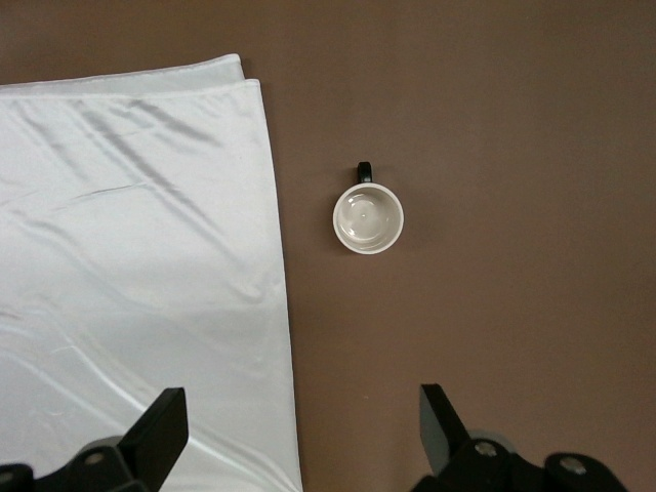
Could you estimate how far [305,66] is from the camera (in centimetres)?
57.8

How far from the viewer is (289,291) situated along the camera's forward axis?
61.5 centimetres

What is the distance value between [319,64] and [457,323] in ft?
1.446

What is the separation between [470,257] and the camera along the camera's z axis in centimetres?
59.9

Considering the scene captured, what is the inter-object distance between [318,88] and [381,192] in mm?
180

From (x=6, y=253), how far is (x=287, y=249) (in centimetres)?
44.3

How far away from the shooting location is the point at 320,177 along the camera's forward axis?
598 mm

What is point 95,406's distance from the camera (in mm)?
619

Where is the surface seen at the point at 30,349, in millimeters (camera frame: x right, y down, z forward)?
(-471, 159, 616)

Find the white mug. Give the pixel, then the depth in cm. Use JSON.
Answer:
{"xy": [367, 218], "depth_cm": 59.0}

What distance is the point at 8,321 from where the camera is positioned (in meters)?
0.615

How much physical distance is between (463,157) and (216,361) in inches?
19.08

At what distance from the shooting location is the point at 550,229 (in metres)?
0.591

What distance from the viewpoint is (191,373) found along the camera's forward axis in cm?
61.6

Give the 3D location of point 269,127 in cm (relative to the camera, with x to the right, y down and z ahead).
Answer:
(-9.2, -17.9, 59.2)
